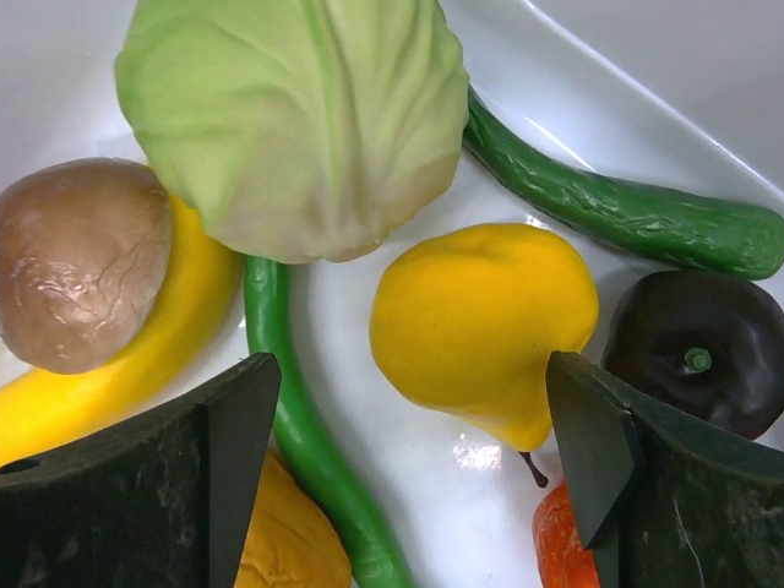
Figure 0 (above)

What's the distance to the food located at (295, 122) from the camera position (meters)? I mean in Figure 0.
0.126
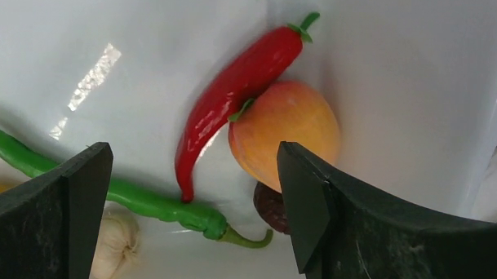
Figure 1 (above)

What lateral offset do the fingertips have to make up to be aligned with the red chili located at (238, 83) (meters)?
right 0.026
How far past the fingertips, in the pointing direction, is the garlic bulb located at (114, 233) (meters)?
0.017
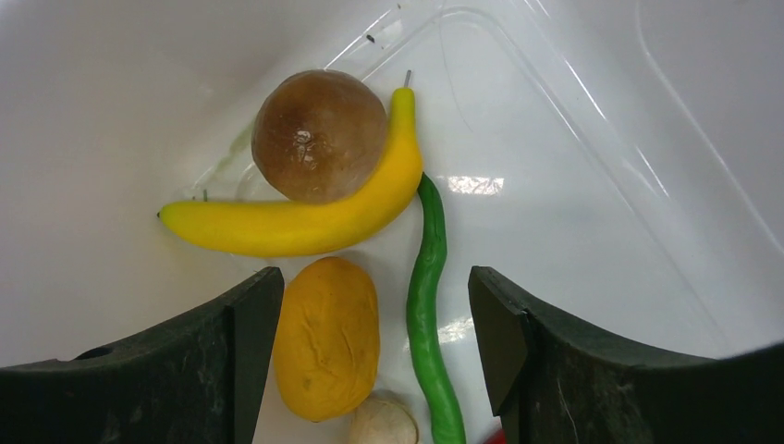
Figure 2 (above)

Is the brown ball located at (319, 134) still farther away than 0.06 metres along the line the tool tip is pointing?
Yes
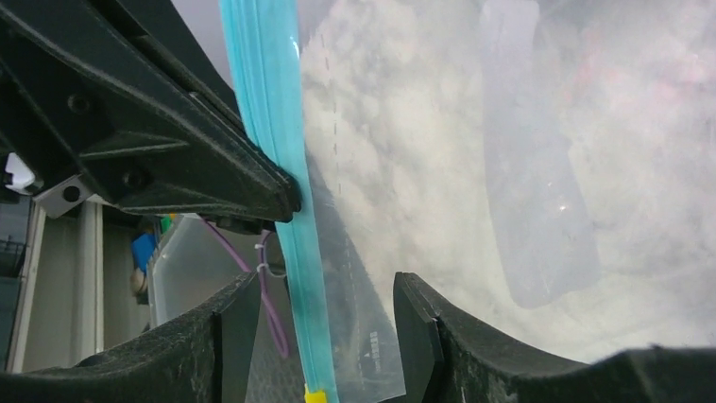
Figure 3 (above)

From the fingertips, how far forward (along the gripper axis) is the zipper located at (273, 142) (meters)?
0.011
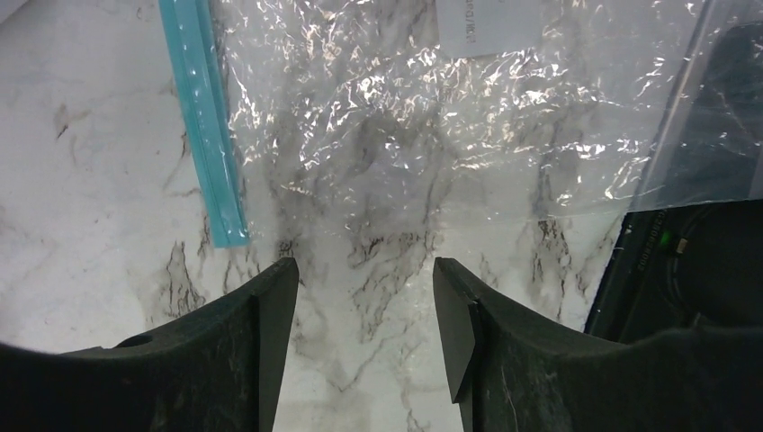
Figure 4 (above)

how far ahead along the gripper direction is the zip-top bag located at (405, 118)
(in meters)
0.060
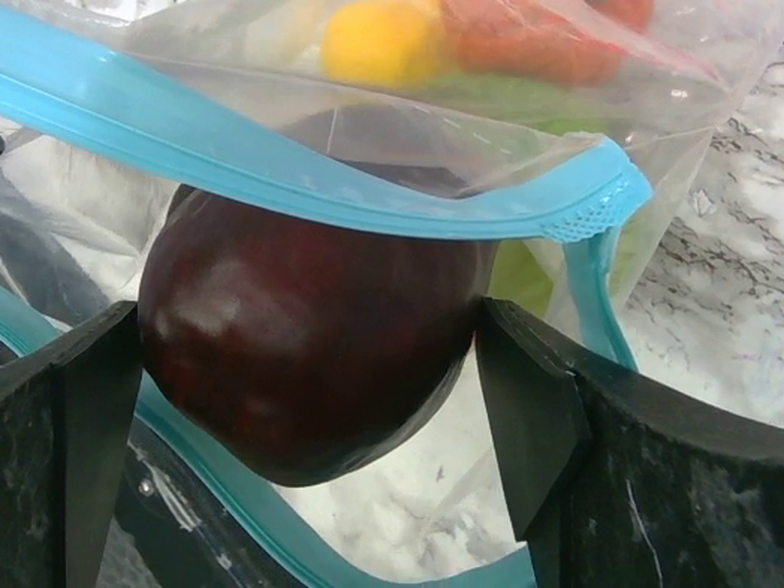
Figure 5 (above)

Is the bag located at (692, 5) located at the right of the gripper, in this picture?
Yes
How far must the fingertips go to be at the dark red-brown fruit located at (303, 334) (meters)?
0.036
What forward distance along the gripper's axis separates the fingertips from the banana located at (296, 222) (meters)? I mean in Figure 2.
0.060
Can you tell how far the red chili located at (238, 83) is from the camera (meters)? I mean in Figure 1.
0.240
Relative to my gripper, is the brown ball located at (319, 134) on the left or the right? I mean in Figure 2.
left
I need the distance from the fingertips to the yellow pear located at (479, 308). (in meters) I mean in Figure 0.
0.024
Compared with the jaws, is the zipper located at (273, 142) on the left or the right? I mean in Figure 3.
left
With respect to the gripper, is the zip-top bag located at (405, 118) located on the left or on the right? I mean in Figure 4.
right
